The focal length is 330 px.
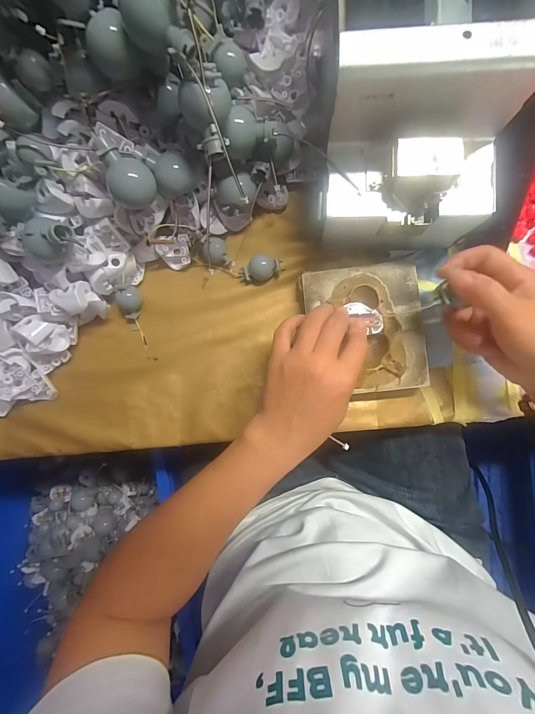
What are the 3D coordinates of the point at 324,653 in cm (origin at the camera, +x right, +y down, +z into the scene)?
(3.5, 18.3, 20.2)

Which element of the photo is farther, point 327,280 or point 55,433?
point 55,433

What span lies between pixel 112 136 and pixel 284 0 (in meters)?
0.215

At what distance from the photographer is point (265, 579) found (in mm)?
316

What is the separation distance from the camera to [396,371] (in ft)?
0.956

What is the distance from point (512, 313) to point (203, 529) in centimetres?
27.9

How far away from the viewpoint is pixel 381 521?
348 millimetres

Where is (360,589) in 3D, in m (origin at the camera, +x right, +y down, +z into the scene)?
(0.082, 0.203, 0.286)

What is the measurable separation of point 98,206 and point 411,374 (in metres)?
0.310

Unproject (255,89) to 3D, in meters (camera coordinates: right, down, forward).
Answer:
(-0.010, -0.228, 0.278)

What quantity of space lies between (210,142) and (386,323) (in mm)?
200

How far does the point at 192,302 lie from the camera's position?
0.328 metres

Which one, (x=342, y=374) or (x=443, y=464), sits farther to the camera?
(x=443, y=464)

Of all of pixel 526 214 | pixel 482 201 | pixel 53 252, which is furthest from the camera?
pixel 526 214

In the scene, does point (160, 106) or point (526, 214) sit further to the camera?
point (526, 214)

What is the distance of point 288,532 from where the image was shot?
1.166 ft

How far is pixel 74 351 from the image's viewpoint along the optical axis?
13.38 inches

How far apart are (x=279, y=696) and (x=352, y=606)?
0.075 metres

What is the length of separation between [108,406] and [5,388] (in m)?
0.093

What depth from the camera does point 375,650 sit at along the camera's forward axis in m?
0.206

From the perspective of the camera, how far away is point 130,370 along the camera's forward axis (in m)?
0.331

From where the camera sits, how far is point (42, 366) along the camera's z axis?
1.068 ft

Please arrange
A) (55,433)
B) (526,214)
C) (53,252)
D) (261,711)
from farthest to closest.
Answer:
(55,433), (526,214), (53,252), (261,711)
